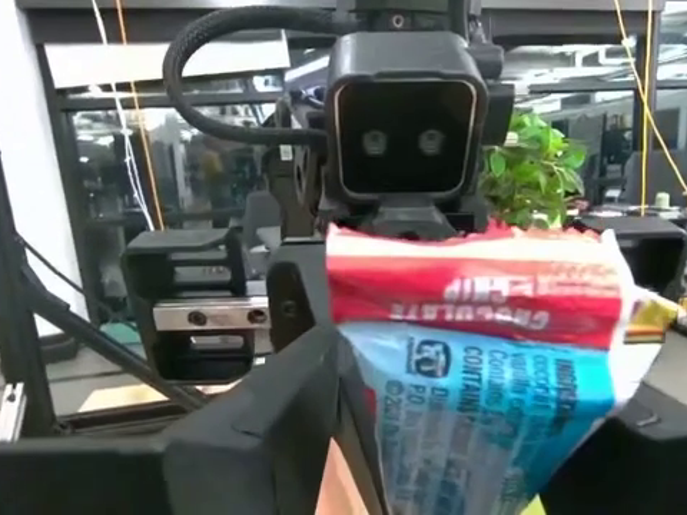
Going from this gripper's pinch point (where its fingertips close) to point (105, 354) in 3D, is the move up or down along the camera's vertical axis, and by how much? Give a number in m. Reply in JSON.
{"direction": "down", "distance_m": 0.113}

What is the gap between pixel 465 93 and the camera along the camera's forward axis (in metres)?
0.144

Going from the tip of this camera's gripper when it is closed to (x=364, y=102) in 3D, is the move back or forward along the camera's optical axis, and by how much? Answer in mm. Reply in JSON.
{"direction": "forward", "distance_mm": 38}

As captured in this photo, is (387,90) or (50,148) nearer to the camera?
(387,90)

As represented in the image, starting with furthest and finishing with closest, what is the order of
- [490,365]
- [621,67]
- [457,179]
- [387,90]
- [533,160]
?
[621,67] > [533,160] > [457,179] > [387,90] > [490,365]

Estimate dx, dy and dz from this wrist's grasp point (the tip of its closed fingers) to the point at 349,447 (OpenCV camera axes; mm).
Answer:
(-17, 29, 7)

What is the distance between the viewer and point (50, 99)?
3593mm

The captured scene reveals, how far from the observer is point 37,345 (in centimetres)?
64.7

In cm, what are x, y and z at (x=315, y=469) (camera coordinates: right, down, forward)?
(-0.5, 3.8, 8.2)

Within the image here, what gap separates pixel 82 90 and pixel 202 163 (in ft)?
3.323

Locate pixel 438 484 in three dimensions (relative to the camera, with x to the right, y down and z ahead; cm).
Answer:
(1.4, 3.3, 6.6)

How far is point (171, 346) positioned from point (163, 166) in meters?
3.848

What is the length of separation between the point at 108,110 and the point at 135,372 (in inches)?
140.22

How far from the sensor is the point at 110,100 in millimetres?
3611

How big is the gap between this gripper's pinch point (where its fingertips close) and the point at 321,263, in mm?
46

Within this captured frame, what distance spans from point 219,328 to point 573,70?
4.037 meters

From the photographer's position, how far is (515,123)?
1.787 ft

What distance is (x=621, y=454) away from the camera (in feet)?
0.190

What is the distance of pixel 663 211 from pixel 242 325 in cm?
293.9

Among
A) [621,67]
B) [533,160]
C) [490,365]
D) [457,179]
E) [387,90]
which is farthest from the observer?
[621,67]

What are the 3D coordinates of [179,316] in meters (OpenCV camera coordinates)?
(-0.057, 0.021, 0.166)

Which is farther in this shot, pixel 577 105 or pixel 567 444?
pixel 577 105

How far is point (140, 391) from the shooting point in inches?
31.03

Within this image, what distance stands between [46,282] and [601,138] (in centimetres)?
393.6

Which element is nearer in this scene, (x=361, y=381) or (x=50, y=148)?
(x=361, y=381)

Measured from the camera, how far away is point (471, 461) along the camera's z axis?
0.200 ft

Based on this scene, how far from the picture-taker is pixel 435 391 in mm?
55
